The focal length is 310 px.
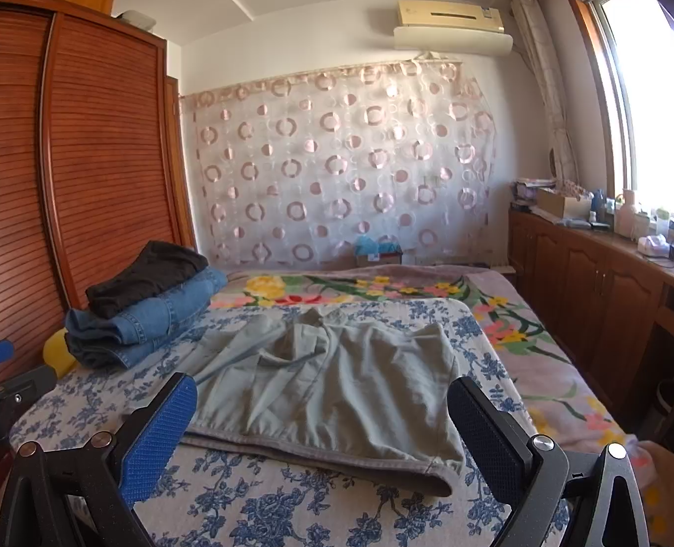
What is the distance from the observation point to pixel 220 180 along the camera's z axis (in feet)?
7.21

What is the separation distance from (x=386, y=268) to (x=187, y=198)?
1.72m

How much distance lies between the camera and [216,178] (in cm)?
219.3

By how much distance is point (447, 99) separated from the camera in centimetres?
181.5

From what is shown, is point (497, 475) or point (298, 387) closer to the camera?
point (497, 475)

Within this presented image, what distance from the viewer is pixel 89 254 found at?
80.8 centimetres

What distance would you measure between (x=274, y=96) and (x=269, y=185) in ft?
2.28

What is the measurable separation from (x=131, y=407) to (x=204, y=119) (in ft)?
7.81

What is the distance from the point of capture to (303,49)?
1.84 meters

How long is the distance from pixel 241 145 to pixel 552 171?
237.8 cm

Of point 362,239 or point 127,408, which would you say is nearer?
point 127,408

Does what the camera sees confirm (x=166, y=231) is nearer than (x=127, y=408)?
No

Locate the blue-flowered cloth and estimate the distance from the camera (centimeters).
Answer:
(291, 520), 17.8 centimeters

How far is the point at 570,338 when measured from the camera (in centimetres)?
124.3

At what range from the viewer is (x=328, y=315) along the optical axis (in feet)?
1.70

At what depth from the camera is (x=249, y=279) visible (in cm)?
152.0

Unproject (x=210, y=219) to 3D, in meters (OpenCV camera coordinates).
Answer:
(-1.026, -0.446, 2.307)

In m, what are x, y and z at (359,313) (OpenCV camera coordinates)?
(0.039, 0.069, 0.525)
